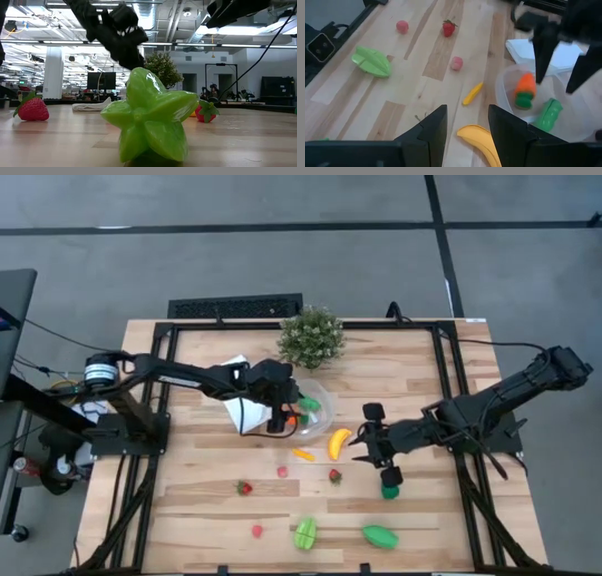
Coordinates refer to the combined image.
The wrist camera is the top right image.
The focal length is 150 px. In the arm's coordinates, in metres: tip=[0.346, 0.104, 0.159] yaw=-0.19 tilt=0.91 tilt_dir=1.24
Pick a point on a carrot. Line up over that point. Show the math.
Carrot: pixel (525, 90)
Going straight down, the gripper lands at: (442, 147)
Gap right in the picture ≈ 0.158 m
Gap up in the picture ≈ 0.105 m
Picture right, in the arm's axes = (cos(yaw), sin(yaw)) = (cos(-0.19), sin(-0.19)) = (0.982, -0.189)
Picture up, in the arm's axes = (-sin(yaw), cos(yaw)) = (0.189, 0.982)
Move = gap right × picture right + gap up × picture up = 0.158 × (0.982, -0.189) + 0.105 × (0.189, 0.982) = (0.175, 0.073) m
New position = tip + move = (0.346, 0.104) + (0.175, 0.073) = (0.521, 0.177) m
Distance to move = √(0.175² + 0.073²) = 0.190 m
Lined up already (within 0.02 m)? 0.190 ≥ 0.02, so no
